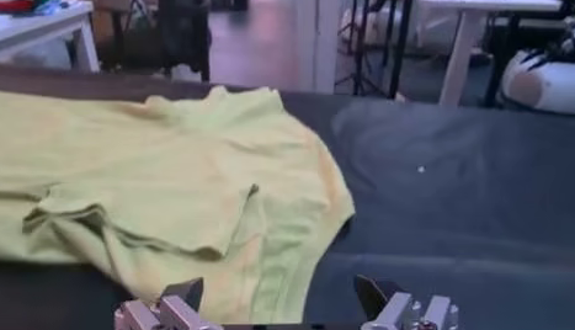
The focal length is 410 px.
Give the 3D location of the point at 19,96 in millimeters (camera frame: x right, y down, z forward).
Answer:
(-376, -96, 547)

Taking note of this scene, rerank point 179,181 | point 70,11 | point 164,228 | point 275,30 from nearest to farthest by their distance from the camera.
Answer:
point 164,228 → point 179,181 → point 70,11 → point 275,30

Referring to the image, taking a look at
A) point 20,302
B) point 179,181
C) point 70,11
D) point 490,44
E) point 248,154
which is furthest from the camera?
point 490,44

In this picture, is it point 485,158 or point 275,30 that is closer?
point 485,158

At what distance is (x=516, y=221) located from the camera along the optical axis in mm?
360

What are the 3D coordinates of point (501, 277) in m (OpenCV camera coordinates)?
(0.157, 0.083, 0.303)

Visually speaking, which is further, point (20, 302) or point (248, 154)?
point (248, 154)

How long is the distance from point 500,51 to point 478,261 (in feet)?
6.90

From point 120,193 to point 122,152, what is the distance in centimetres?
8.5

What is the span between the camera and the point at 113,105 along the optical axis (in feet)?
1.72

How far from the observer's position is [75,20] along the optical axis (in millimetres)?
1151

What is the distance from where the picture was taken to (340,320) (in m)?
0.26

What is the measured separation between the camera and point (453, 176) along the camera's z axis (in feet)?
1.37

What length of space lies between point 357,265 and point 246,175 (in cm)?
14.6

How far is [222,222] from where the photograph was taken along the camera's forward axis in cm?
33.2

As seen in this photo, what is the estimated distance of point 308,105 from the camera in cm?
56.0

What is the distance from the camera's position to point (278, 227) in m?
0.34

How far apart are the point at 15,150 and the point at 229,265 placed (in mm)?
303

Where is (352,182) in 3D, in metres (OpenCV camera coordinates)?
(0.063, 0.018, 0.404)

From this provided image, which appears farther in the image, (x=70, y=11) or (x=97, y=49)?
(x=97, y=49)

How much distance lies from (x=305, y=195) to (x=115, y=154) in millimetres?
214

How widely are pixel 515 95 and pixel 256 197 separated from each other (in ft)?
8.39

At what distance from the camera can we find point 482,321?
26.8cm
